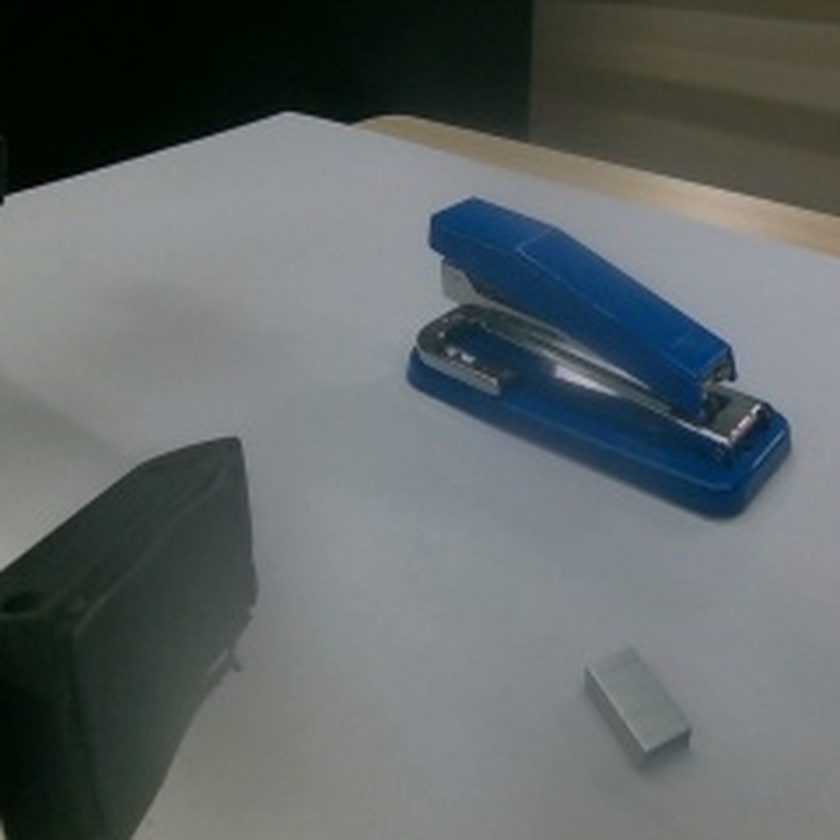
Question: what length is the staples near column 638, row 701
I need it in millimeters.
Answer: 25 millimeters

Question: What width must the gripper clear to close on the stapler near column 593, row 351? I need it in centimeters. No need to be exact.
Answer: 6 centimeters

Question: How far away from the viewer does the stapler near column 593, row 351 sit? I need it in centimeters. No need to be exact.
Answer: 24 centimeters

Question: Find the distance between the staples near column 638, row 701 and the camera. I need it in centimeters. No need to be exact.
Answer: 17 centimeters

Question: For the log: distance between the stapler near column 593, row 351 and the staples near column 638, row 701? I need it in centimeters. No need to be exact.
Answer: 11 centimeters

